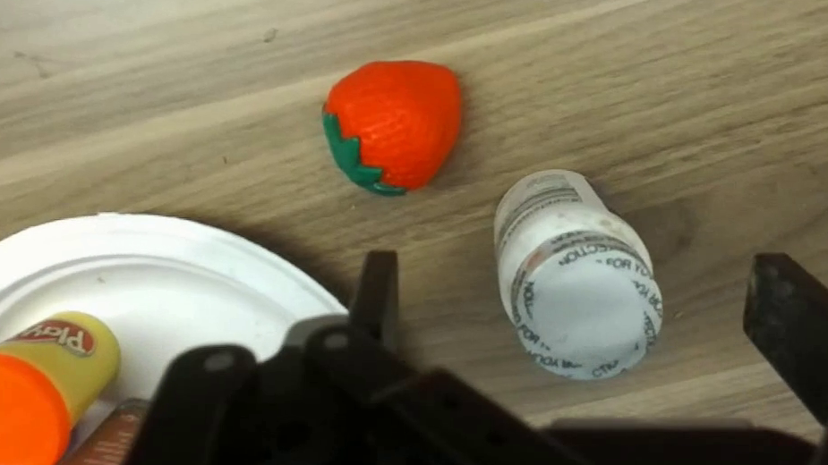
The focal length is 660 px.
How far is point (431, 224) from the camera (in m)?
0.26
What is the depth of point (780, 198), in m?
0.25
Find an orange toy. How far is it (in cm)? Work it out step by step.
Pixel: (405, 120)
Endpoints: (324, 128), (461, 128)
Span in the image = 461 − 324 = 137 px
True span ≈ 4.6 cm
Depth = focal length × true span ÷ span in the image = 660 × 4.6 ÷ 137 = 22.2 cm
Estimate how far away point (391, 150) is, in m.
0.21
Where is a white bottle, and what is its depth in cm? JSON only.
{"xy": [584, 299], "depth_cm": 17.4}
